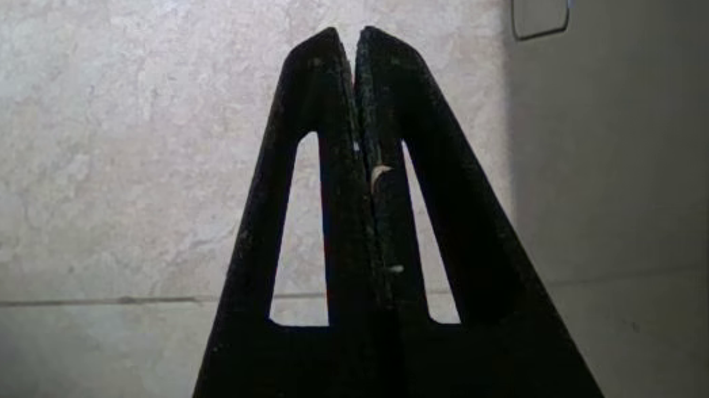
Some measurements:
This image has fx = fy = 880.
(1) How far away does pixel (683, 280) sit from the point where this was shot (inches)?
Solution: 12.4 in
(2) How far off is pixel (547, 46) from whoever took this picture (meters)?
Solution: 0.465 m
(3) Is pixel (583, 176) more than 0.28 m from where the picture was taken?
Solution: yes
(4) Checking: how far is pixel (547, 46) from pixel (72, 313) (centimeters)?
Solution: 34.0 cm
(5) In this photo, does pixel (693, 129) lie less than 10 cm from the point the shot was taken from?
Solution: no
